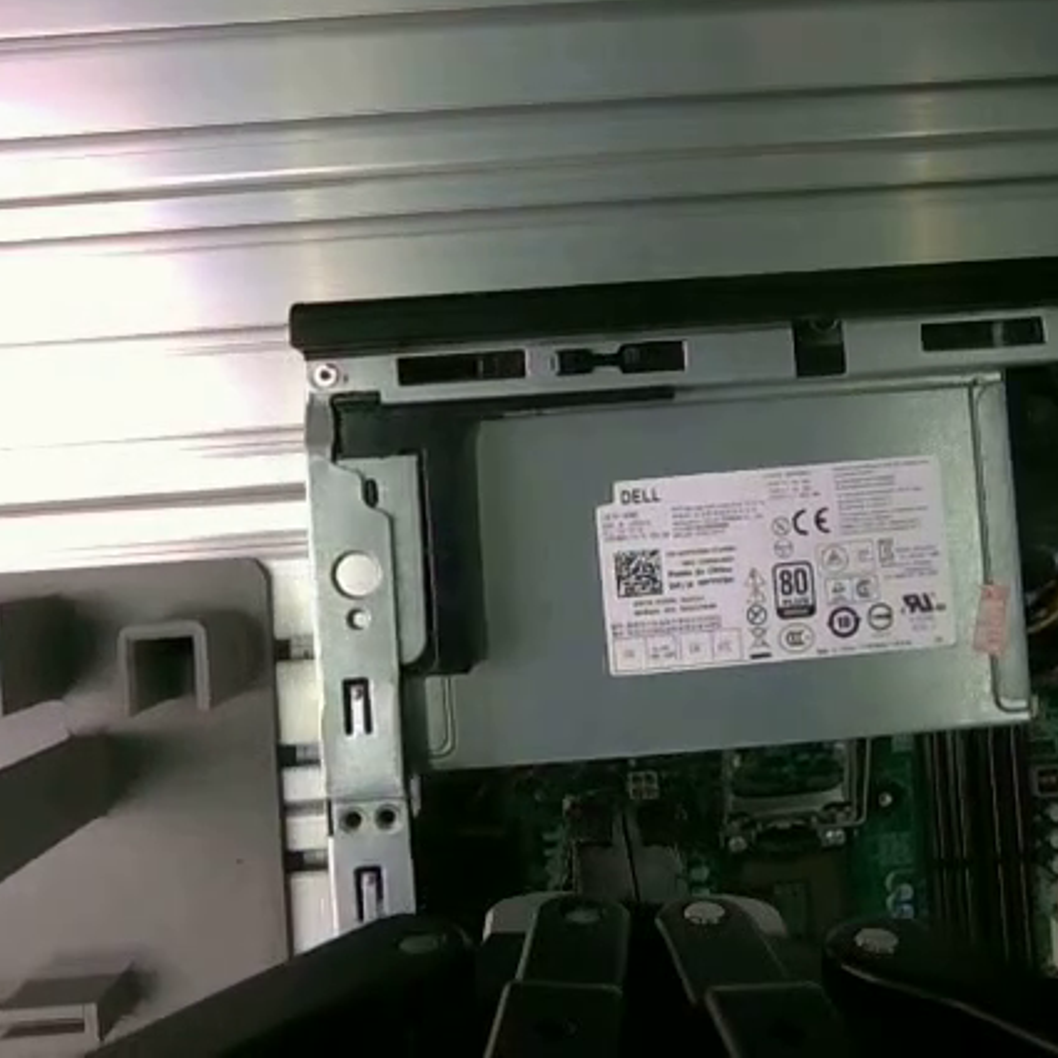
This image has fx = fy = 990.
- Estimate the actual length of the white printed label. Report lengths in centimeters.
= 7.6
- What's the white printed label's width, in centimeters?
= 4.1
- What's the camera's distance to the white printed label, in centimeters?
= 21.7
